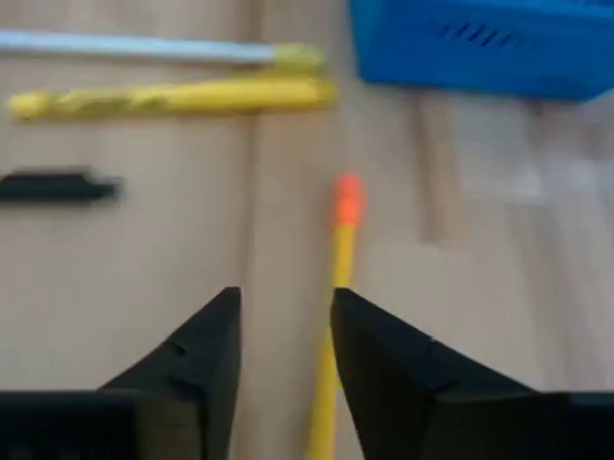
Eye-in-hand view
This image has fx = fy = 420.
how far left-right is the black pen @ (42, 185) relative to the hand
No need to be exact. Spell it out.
left: nine centimetres
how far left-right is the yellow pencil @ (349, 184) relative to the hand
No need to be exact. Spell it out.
right: three centimetres
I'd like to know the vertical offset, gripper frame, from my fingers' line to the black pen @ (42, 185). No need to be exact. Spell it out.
up: two centimetres
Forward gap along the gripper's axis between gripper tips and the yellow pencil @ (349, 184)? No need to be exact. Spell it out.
eight centimetres
